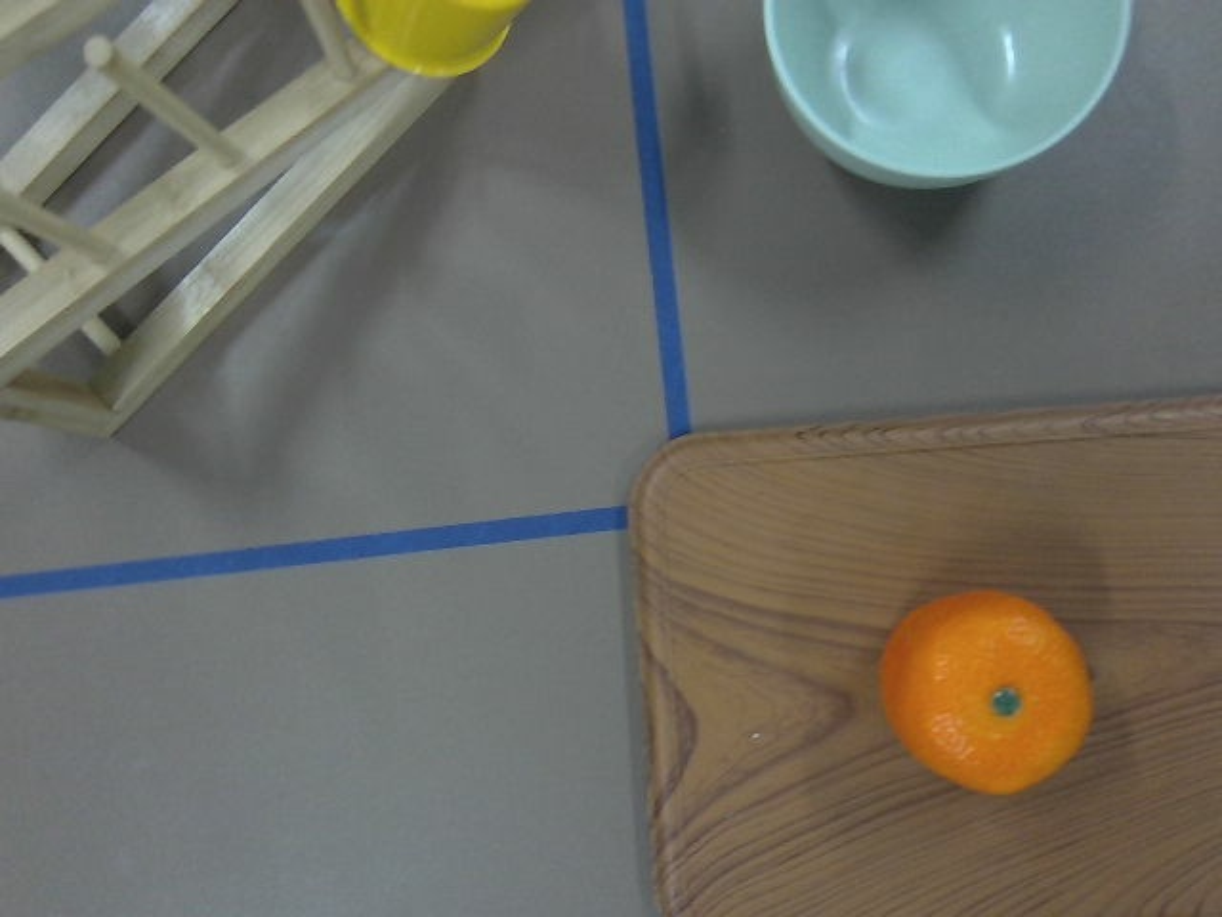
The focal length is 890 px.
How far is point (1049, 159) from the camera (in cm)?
38.4
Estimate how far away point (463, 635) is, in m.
0.384
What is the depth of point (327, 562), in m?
0.390
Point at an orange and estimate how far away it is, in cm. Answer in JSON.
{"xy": [986, 679], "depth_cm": 30.9}
